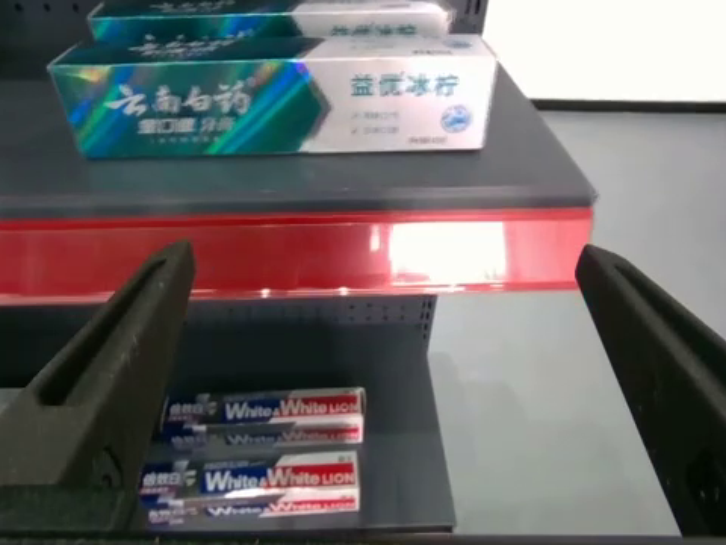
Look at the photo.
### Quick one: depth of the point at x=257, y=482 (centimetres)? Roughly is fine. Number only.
47

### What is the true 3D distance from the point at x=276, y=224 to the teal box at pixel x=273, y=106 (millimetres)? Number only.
64

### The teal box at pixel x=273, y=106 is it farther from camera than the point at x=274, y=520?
No.

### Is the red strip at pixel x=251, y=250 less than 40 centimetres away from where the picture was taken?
Yes.

